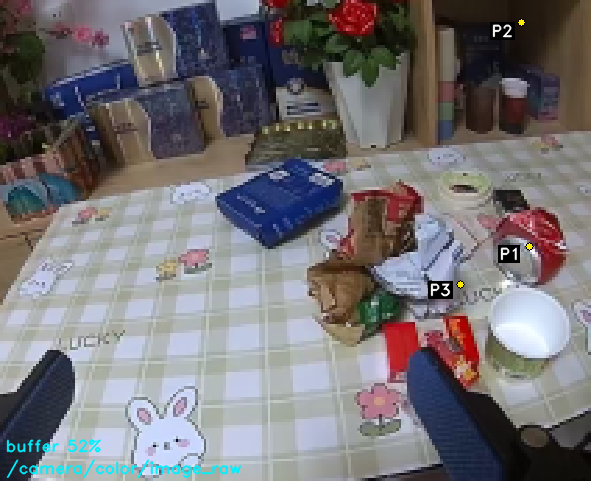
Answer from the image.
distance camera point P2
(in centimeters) approximately 88.2 centimetres
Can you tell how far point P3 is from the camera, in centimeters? approximately 45.9 centimetres
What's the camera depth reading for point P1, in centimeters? approximately 41.4 centimetres
